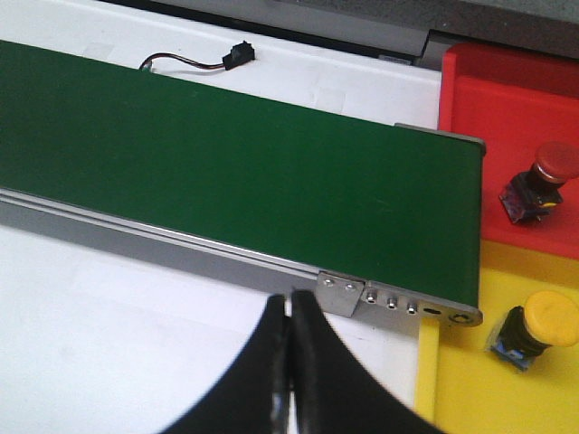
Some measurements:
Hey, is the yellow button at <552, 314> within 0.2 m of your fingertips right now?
no
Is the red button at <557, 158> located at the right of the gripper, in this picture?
yes
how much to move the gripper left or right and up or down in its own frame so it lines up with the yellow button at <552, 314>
The gripper should go 0.170 m right and 0.099 m down.
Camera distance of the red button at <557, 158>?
Maybe 0.361 m.
